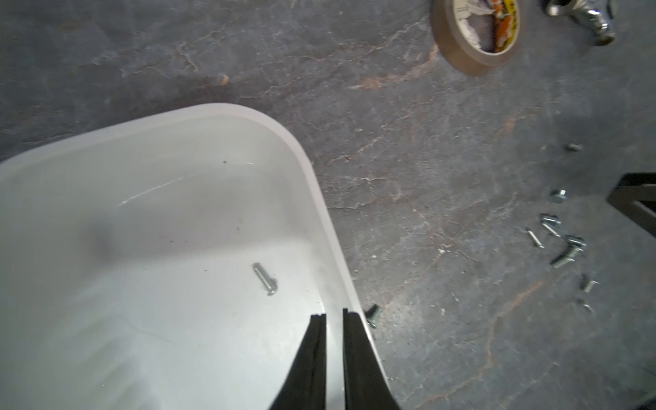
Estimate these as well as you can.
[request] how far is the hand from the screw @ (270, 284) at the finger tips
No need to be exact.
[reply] 10 cm
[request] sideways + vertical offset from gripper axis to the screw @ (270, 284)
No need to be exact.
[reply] left by 5 cm; down by 5 cm
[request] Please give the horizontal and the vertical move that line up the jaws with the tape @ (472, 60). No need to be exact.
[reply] right by 14 cm; up by 10 cm
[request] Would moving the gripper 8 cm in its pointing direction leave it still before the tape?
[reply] yep
